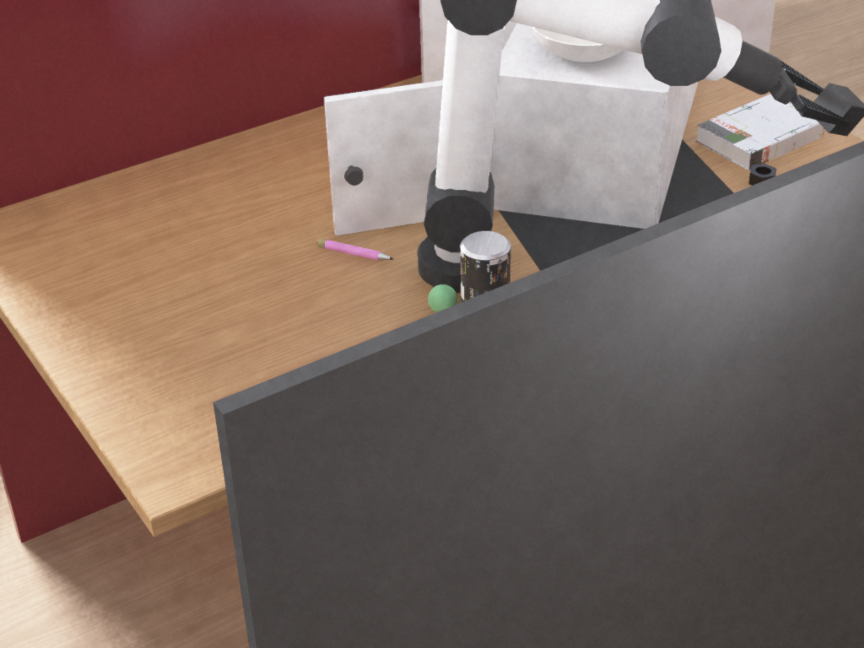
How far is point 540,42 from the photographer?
6.820 ft

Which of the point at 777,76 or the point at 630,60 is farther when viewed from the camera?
the point at 630,60

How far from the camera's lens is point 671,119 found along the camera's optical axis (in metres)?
2.118

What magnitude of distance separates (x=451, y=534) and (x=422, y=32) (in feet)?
3.906

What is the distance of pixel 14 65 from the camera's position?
6.993ft

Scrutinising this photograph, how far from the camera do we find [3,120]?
216.5 centimetres

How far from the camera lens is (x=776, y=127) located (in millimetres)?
2318

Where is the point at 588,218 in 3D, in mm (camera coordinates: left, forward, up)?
(-232, 2161, 156)

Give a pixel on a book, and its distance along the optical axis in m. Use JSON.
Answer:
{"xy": [758, 132], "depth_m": 2.308}

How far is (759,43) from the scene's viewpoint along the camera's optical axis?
396.0 cm

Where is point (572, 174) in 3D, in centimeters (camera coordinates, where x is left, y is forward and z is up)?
(-20.5, 212.3, 21.8)

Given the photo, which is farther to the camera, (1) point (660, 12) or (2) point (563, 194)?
(2) point (563, 194)

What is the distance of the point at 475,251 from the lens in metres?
1.888

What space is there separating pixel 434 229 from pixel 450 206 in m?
0.043

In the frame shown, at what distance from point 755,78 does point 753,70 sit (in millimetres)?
13

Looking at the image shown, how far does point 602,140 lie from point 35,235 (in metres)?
0.849

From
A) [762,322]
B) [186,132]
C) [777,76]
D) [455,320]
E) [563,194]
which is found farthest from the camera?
[186,132]

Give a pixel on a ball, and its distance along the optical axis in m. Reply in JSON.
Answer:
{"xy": [442, 298], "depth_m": 1.960}

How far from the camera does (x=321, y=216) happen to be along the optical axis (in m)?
2.194
